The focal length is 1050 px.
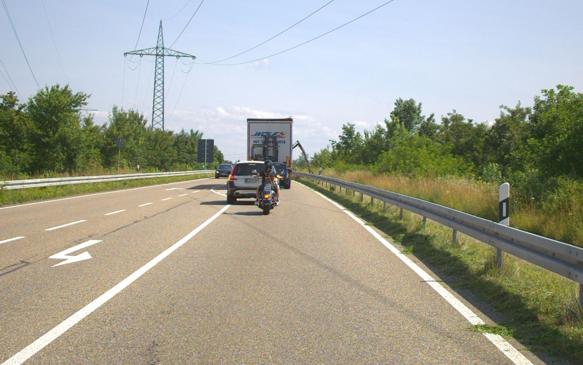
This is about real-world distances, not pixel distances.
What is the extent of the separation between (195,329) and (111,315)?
1145 mm

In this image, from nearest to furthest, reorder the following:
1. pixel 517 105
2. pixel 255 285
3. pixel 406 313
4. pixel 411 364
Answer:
pixel 411 364, pixel 406 313, pixel 255 285, pixel 517 105

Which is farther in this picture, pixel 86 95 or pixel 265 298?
pixel 86 95

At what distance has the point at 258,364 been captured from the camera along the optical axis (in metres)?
7.98

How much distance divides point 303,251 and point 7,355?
995 centimetres

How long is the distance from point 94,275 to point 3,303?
9.92ft

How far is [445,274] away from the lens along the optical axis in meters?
14.3

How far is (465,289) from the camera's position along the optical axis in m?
12.7

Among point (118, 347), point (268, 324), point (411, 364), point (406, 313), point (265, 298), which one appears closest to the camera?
point (411, 364)

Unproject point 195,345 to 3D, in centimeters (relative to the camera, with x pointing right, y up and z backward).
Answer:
(-79, -134, -873)

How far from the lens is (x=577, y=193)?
2481 cm

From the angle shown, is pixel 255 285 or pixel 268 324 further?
pixel 255 285

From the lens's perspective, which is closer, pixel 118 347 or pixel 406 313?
pixel 118 347

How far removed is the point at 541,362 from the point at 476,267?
6036 mm

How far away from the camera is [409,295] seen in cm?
1210

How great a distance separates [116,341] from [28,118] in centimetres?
5322

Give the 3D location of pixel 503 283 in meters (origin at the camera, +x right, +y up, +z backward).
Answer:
(2.52, -1.19, -12.52)

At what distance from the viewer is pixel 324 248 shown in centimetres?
1845

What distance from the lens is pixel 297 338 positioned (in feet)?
29.7

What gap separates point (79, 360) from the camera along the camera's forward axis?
8.02 meters

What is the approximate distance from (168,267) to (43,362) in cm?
687

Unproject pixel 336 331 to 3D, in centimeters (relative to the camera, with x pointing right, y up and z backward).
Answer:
(41, -133, -947)

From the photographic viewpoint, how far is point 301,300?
11.6 m
